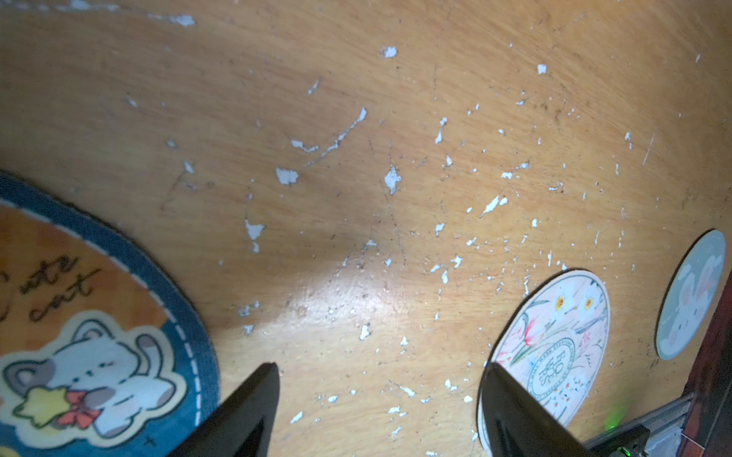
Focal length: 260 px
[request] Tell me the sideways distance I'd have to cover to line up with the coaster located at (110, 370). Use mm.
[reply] Left by 96 mm
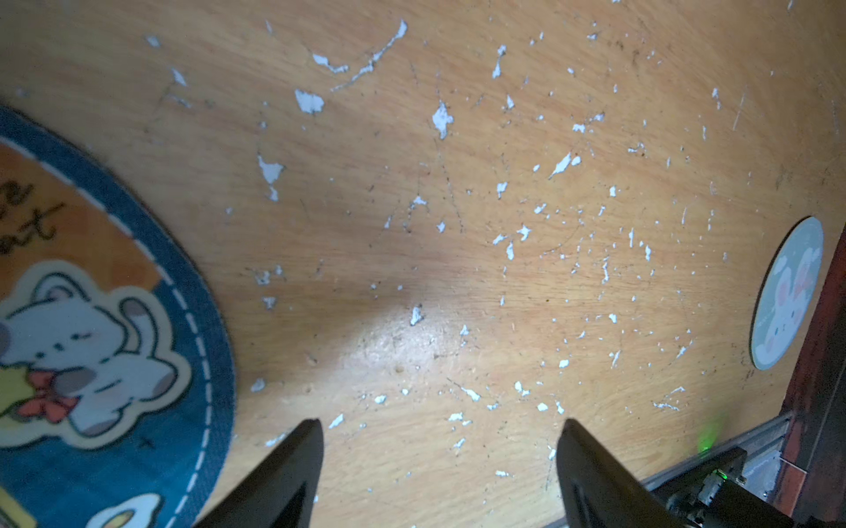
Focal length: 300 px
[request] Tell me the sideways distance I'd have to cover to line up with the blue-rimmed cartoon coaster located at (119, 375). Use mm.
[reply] Left by 92 mm
